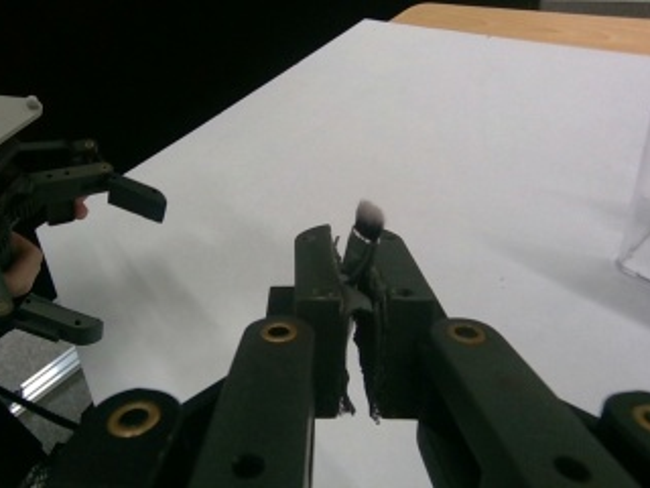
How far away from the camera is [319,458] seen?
0.229 m

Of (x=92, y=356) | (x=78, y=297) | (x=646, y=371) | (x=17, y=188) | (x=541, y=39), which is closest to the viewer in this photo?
(x=646, y=371)

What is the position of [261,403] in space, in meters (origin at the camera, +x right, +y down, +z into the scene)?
(-0.008, 0.021, 0.057)

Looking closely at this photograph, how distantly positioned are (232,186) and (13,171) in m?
0.200

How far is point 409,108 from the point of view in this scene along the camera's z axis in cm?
42.5

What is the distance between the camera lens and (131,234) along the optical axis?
41.6cm

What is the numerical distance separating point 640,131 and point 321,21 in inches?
40.66

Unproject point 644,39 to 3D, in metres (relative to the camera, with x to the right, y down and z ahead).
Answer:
(0.299, -0.191, 0.425)

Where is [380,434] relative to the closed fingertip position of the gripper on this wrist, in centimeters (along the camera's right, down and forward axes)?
(2.5, 9.2, 11.7)

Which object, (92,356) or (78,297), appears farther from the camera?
(78,297)

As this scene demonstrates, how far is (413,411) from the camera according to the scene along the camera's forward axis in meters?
0.083

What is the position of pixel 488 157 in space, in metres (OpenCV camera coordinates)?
(0.126, -0.067, 0.347)

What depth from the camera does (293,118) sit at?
0.476 meters

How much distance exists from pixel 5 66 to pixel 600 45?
0.918 m

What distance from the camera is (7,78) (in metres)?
0.777

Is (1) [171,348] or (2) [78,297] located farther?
(2) [78,297]

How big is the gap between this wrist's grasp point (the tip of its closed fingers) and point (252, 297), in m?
0.215

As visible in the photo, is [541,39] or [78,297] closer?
[78,297]

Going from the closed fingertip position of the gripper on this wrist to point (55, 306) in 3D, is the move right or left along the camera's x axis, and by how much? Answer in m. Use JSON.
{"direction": "left", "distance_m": 0.146}

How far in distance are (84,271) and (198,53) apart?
754 mm

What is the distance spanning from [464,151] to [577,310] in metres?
0.162

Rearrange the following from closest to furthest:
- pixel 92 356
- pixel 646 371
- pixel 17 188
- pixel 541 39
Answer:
pixel 646 371, pixel 17 188, pixel 92 356, pixel 541 39

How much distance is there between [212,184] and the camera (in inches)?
17.19

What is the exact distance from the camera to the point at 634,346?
22.4cm

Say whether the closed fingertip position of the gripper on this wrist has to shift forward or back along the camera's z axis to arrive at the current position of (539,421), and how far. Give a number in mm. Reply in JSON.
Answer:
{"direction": "back", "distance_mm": 59}

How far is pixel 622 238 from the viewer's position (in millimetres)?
242

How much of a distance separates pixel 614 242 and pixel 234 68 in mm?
988
